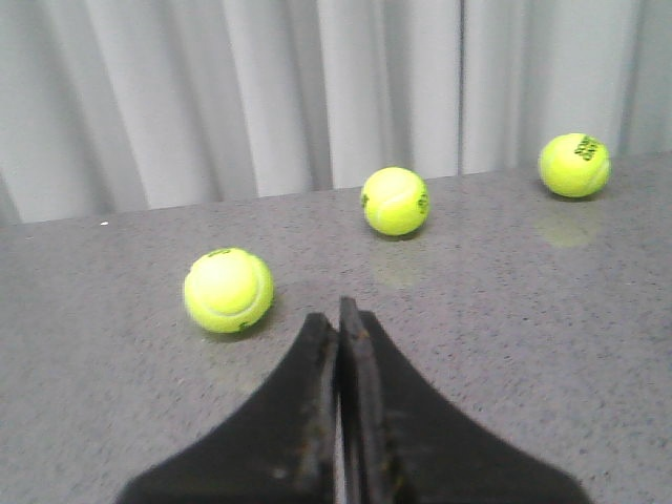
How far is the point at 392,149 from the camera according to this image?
62.8 centimetres

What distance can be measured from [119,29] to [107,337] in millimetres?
309

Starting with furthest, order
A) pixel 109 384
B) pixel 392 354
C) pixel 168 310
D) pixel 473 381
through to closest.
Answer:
pixel 168 310
pixel 109 384
pixel 473 381
pixel 392 354

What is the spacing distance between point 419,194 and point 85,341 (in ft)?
1.031

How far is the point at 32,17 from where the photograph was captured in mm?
529

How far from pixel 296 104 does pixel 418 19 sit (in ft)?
0.523

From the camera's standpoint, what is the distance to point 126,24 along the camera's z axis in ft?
1.720

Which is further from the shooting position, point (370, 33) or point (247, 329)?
point (370, 33)

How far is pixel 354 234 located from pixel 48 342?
0.287 m

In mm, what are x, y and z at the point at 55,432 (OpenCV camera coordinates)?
(-185, 134, 341)

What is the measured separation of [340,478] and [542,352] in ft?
0.658

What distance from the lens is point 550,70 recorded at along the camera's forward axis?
23.55 inches

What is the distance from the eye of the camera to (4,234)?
1.982 ft

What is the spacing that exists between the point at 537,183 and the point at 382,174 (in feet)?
0.677

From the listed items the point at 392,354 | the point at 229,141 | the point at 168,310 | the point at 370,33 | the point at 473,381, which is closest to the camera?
the point at 392,354

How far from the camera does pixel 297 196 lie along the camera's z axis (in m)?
0.622

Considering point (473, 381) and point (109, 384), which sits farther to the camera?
point (109, 384)

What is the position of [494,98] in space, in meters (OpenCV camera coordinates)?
(0.180, -0.150, 0.593)

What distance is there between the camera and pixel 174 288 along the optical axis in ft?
1.556

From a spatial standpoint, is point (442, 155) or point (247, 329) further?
point (442, 155)

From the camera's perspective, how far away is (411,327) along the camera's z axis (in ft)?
1.297

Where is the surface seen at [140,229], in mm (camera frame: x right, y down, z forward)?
(-223, 1, 586)

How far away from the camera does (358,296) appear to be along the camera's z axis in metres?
0.435
